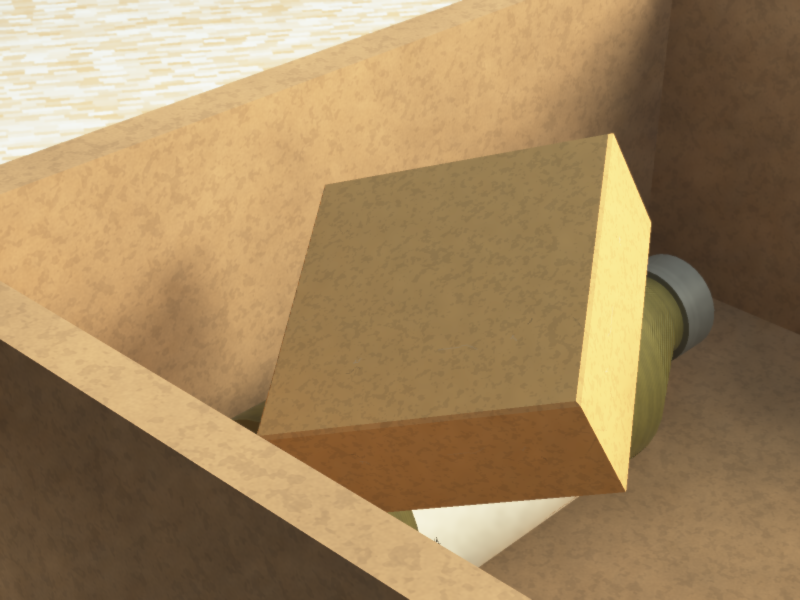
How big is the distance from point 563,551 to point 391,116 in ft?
0.411

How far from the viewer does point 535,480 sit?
1.053 feet

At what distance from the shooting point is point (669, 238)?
54.8 centimetres

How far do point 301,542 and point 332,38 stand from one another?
7.359 feet

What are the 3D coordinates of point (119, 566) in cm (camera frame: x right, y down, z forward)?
(-5.1, 4.8, 29.0)

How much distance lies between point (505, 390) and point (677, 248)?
9.96 inches

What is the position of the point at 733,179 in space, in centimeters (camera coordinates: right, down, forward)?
(10.9, -3.9, 52.0)

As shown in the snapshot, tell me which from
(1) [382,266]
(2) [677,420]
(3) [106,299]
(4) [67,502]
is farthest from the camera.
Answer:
(2) [677,420]

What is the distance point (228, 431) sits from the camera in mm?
266

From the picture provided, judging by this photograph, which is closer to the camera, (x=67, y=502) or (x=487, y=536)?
(x=67, y=502)

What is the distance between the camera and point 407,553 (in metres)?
0.240

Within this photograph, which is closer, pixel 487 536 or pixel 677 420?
pixel 487 536

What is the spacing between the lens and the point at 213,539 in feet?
0.864

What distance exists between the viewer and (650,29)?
0.509 metres

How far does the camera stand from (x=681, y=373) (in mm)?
502

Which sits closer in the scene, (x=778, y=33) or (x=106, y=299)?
(x=106, y=299)

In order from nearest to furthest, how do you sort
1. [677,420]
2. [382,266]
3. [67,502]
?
[67,502] → [382,266] → [677,420]

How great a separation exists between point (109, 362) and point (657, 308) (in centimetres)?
20.4

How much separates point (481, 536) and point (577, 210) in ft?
0.302

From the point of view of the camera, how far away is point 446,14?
1.452 ft

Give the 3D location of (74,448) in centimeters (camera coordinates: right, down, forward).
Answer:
(-5.8, 2.7, 28.6)

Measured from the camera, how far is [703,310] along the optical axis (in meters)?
0.465

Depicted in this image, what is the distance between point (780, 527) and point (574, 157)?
0.147 meters
